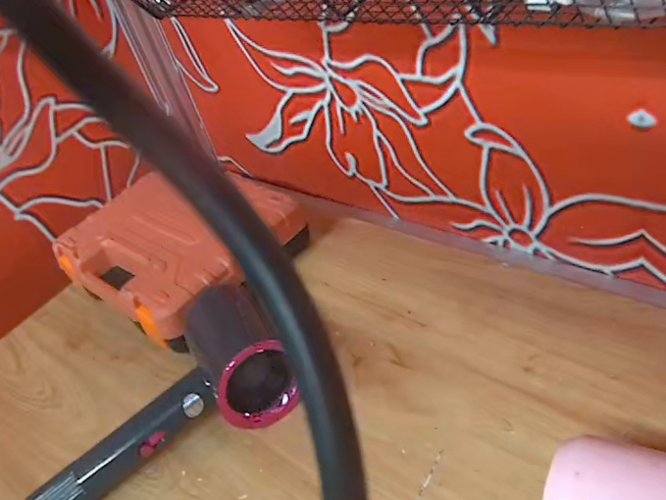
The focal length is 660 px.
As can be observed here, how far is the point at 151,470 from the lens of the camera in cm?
55.5

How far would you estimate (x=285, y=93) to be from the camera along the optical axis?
0.760 m

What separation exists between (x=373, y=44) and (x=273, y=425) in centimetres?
33.5

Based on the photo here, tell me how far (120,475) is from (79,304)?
0.299 meters

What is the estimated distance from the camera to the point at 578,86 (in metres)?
0.497

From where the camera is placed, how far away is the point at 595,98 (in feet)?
1.616

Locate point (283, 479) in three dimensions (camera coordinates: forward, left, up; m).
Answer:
(0.504, 0.036, -0.163)

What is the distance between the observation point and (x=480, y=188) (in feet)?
2.062

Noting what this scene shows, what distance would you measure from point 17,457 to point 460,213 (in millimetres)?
473

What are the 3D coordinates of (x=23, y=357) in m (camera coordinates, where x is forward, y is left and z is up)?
(0.738, 0.338, -0.109)

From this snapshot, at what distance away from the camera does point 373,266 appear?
0.666 meters

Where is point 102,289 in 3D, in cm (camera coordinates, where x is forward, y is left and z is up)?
(72.0, 24.6, -3.9)

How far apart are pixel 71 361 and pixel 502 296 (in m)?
0.450

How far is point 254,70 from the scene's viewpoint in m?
0.779

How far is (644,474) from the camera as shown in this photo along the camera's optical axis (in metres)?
0.345

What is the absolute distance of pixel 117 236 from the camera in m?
0.755

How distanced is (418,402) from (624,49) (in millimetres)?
286
